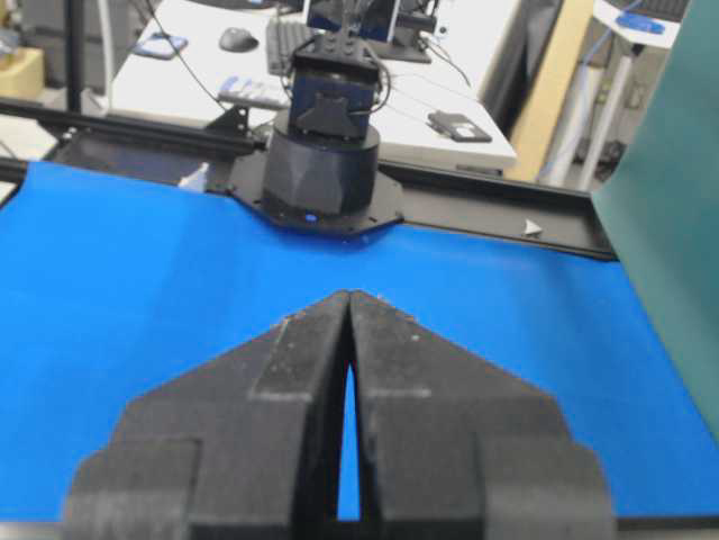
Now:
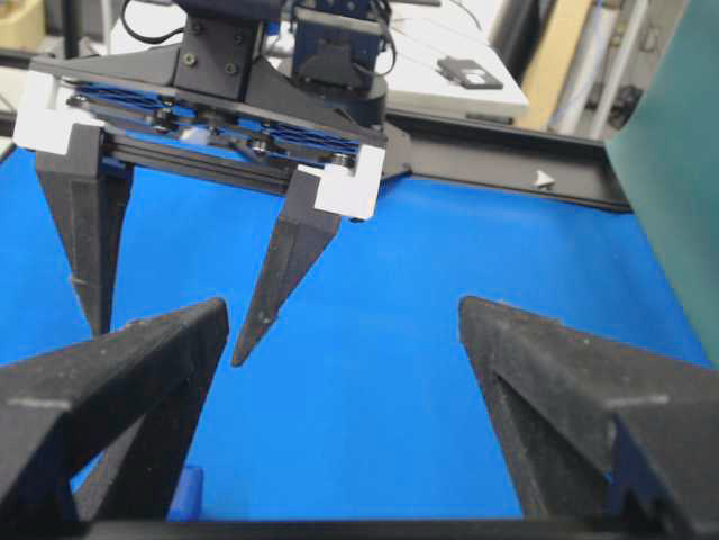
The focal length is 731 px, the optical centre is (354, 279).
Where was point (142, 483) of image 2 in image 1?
on the gripper
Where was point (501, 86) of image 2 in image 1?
[490, 139]
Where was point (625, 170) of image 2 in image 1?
[610, 220]
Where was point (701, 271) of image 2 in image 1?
[685, 317]
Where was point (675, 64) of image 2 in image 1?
[657, 120]
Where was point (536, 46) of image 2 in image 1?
[524, 102]
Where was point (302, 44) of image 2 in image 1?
[300, 98]
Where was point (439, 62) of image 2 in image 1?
[430, 116]
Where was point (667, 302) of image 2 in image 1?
[653, 347]
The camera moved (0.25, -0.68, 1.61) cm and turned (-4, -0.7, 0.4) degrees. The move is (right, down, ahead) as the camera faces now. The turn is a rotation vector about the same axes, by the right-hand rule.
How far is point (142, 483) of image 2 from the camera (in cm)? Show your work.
In image 1: it moves with the camera, so can't triangulate
Depth by eye ≈ 11.9 cm
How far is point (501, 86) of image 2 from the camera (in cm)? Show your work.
In image 1: (490, 139)
Lens distortion: small
Corrected for the turn = (490, 139) rotated by (4, 0.7, -0.4) degrees = (500, 84)
Disparity in y = 84 − 86 = -2 px, too small to triangulate
Depth by eye ≈ 121.8 cm
